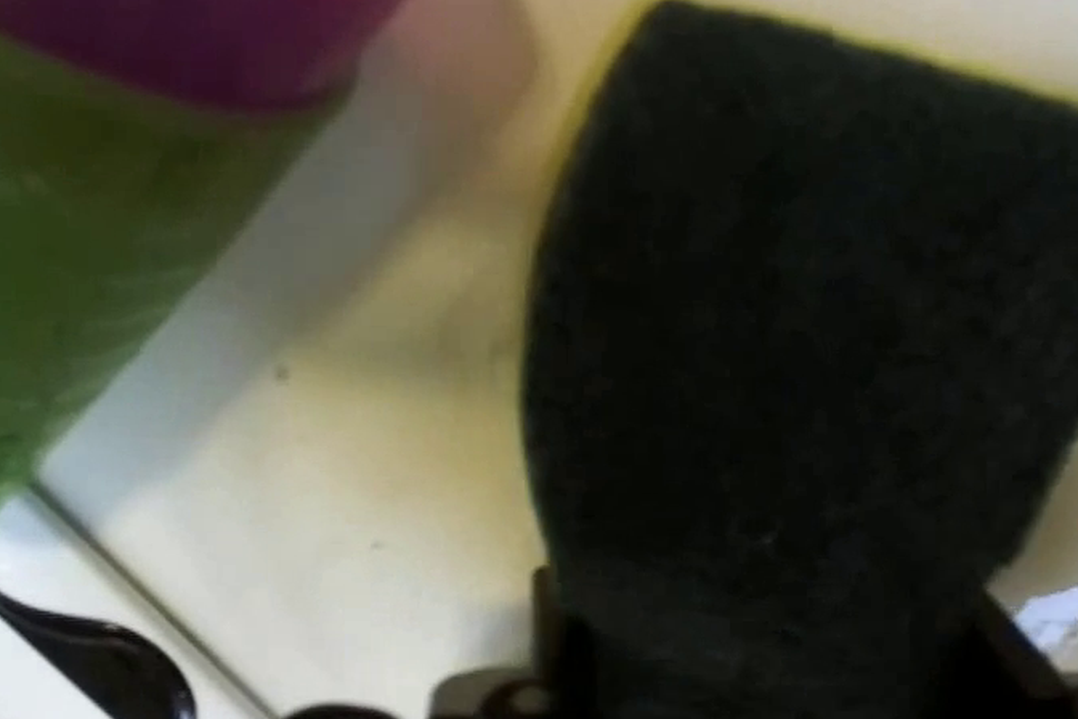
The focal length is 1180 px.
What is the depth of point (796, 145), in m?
0.135
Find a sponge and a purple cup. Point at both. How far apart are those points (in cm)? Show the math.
Sponge: at (870, 243), depth ~ 13.5 cm
Purple cup: at (222, 23), depth ~ 9.4 cm
Offset across the image ~ 6.4 cm
Depth offset = 13.5 - 9.4 = 4.1 cm
Total distance = sqrt(offset across the image**2 + depth offset**2) = sqrt(6.4**2 + 4.1**2) = 7.6 cm
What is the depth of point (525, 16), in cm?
14.4
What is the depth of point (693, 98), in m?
0.136
